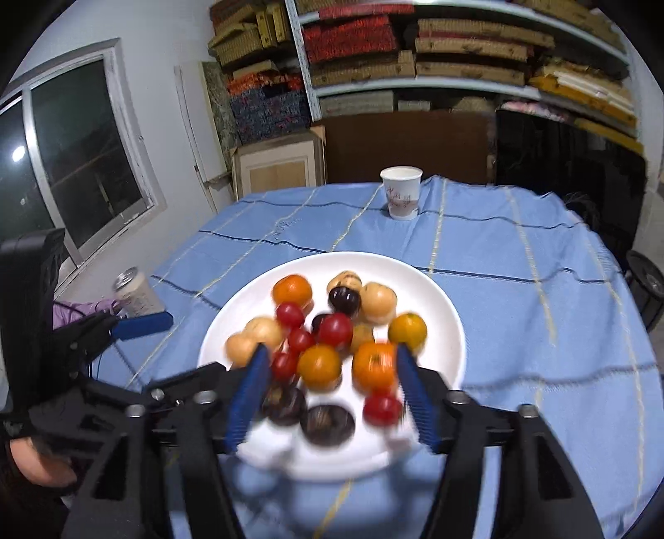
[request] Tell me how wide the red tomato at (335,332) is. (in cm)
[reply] Something like 2.9 centimetres.
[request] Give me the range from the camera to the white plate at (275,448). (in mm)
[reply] 172 millimetres.
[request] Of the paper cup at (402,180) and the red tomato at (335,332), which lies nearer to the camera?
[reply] I'd say the red tomato.
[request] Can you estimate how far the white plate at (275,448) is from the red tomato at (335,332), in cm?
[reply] 11.3 centimetres or so.
